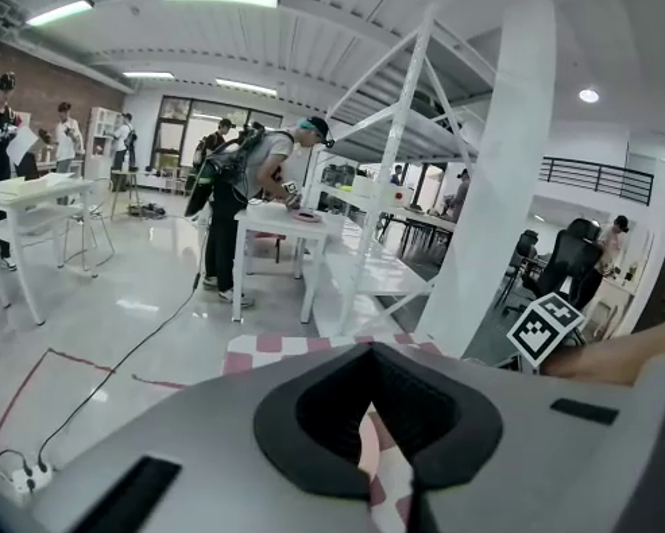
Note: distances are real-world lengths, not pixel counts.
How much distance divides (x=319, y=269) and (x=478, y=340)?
1.295 meters

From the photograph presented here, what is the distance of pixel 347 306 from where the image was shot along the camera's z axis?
934mm

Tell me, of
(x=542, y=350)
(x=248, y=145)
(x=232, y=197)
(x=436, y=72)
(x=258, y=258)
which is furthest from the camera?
(x=258, y=258)

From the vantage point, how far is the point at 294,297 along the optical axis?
6.132ft

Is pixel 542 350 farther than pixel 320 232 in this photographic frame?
No

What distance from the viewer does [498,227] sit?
2.185ft

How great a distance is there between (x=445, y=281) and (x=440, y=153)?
813 millimetres

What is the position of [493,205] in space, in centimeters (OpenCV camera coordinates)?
(65.8, -24.3, 65.6)

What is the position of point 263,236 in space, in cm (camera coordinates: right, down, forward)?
(-78.0, -32.4, 227.1)

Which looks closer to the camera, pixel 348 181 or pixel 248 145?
pixel 248 145

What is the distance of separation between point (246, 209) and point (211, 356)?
0.949 m

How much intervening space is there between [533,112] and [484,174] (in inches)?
14.90

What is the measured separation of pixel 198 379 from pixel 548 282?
2.580 m

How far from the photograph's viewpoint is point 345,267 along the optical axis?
1.167 m

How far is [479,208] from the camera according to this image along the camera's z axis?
0.715m

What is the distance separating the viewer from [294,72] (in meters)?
2.675

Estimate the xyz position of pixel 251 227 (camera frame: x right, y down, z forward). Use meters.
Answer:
(-0.481, -0.223, 1.172)

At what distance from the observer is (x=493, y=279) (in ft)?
2.546

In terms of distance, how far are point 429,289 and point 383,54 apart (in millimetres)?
2919

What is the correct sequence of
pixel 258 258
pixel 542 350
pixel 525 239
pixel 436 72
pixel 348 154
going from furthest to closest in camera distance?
pixel 525 239 > pixel 258 258 > pixel 348 154 > pixel 436 72 > pixel 542 350

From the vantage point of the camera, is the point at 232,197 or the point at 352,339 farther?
the point at 232,197

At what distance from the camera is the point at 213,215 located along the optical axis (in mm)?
1366

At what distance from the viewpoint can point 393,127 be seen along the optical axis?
0.640 m
